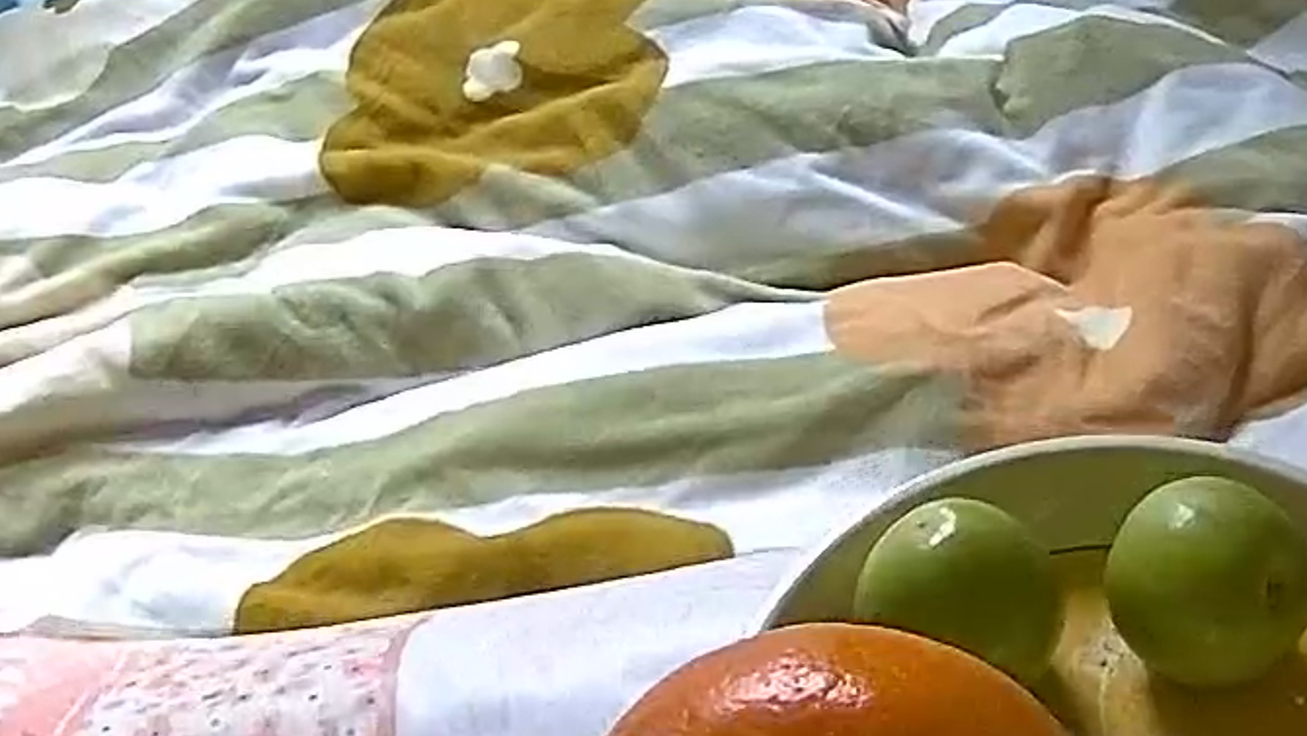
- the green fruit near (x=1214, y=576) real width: 5.3 centimetres
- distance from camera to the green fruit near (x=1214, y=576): 35.1 centimetres
